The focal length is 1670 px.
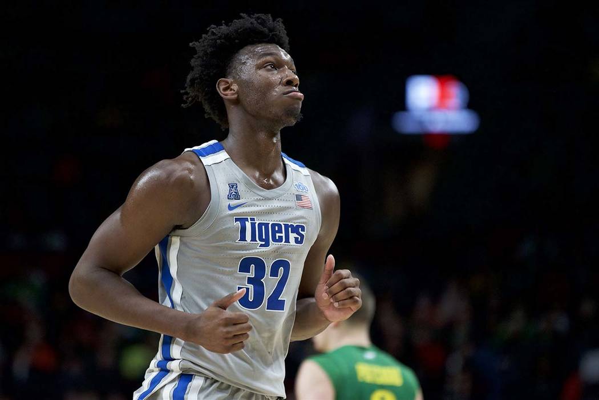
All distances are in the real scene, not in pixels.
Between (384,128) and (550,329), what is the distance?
671 inches

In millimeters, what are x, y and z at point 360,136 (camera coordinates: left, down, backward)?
(-1229, -1275, -33812)

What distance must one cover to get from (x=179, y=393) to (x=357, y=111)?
2695 cm

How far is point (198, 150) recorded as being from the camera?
673 cm

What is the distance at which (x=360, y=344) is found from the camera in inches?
396

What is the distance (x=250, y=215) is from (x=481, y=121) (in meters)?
23.8

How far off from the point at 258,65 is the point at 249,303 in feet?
3.96

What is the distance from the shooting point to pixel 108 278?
620 centimetres

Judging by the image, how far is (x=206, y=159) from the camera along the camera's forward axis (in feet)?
21.9

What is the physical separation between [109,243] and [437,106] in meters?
27.0

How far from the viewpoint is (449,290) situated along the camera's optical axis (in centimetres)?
2141

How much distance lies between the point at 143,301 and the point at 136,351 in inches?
503

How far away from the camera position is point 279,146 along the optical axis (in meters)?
7.28

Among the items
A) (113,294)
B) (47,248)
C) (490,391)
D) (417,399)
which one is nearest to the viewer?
(113,294)

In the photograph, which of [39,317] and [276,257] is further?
[39,317]

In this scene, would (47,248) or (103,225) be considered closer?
(103,225)

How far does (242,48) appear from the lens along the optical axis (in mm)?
7414

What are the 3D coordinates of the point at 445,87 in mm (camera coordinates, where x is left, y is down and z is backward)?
(-2827, -2185, -32406)

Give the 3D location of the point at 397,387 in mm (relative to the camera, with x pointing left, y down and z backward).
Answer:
(-571, 1085, -9703)

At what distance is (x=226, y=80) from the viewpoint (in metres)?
7.29

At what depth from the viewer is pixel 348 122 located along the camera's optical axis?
32.0 m

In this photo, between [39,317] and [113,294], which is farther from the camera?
[39,317]

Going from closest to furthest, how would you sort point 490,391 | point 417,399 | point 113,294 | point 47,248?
1. point 113,294
2. point 417,399
3. point 490,391
4. point 47,248
